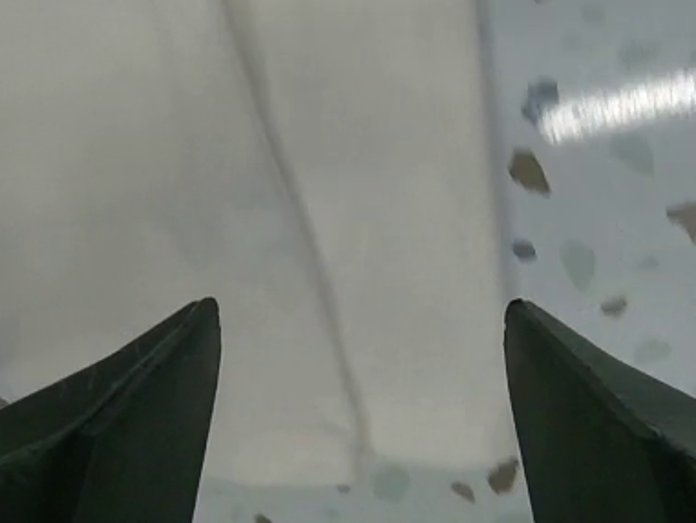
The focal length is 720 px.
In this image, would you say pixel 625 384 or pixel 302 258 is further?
pixel 302 258

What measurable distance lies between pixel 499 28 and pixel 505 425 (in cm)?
16.3

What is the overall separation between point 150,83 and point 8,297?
0.120 m

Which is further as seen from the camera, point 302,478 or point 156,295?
point 302,478

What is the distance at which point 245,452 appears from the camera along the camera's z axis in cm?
33.1

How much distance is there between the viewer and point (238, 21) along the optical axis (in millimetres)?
249

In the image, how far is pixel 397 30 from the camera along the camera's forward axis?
0.243m

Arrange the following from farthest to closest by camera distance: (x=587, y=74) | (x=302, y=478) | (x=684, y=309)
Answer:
(x=302, y=478) → (x=684, y=309) → (x=587, y=74)

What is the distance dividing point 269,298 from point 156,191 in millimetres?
62

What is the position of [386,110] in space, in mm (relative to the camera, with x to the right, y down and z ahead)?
(14, -54, 255)

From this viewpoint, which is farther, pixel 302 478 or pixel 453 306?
pixel 302 478

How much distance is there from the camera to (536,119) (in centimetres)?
24.9

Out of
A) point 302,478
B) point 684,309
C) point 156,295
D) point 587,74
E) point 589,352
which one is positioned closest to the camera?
point 589,352

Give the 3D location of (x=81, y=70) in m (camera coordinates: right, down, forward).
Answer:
(-0.098, -0.070, 0.264)

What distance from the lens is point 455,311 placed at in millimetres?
286

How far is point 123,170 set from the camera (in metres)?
0.279

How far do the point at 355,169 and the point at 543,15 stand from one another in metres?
0.085

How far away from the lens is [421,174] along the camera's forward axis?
0.865ft

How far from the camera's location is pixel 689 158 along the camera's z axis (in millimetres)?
247

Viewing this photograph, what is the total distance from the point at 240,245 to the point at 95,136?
0.069 m

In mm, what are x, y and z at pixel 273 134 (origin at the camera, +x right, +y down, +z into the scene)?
(-28, -47, 265)

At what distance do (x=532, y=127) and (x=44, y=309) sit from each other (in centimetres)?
21.6

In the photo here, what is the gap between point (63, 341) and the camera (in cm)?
31.8
